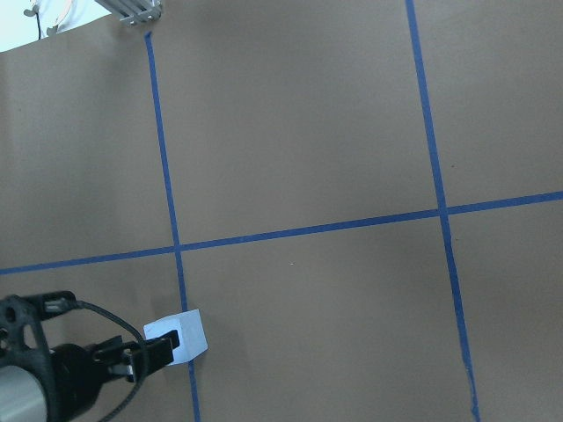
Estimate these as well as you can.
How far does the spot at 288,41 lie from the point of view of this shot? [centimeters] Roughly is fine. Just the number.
56

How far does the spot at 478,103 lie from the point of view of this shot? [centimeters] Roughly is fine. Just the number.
50

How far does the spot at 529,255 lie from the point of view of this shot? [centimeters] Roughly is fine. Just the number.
49

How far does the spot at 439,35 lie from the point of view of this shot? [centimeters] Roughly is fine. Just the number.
51

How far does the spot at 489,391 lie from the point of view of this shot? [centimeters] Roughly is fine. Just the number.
49

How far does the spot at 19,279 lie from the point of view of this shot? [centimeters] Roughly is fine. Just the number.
67

